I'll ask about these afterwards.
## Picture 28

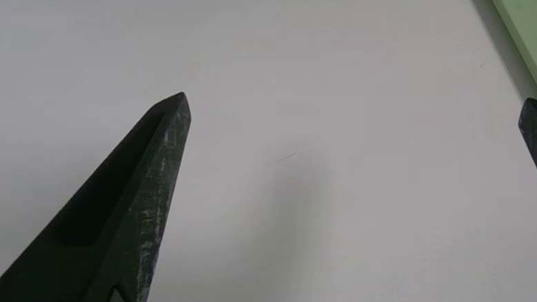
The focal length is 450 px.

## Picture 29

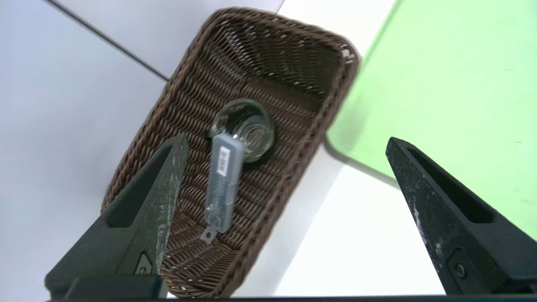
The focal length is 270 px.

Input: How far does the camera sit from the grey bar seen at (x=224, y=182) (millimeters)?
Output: About 305 mm.
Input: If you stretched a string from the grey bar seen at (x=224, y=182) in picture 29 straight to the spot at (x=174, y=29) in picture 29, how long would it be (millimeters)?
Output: About 183 mm.
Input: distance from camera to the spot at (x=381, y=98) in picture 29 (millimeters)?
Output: About 327 mm.
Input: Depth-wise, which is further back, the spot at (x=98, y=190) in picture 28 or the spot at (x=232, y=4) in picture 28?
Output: The spot at (x=232, y=4) in picture 28.
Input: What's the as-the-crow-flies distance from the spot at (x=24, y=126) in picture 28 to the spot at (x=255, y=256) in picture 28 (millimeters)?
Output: About 148 mm.
